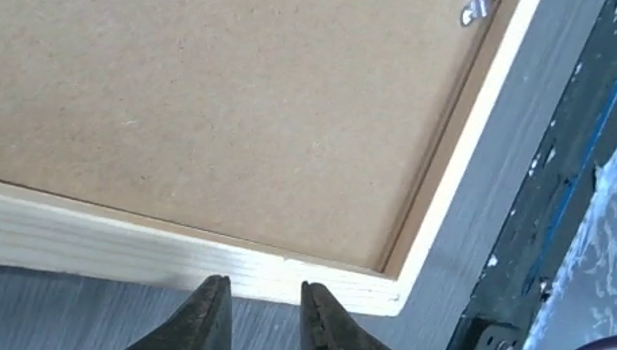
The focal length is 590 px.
pixel (100, 27) depth from viewpoint:
5.0 inches
greater camera distance (pixel (359, 197), pixel (219, 99)):
pixel (359, 197)
pixel (594, 261) depth:
17.9 inches
